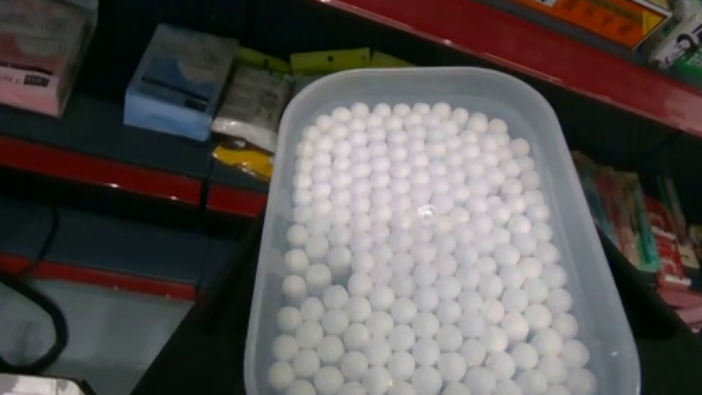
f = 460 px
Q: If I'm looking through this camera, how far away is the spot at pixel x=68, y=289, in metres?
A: 1.065 metres
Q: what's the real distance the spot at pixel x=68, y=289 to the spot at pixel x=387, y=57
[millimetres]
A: 878 millimetres
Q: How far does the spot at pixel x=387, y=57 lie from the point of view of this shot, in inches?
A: 31.4 inches
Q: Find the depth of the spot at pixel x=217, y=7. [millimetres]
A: 790 millimetres
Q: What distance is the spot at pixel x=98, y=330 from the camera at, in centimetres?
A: 105.1 centimetres
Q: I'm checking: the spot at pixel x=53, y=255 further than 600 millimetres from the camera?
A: yes
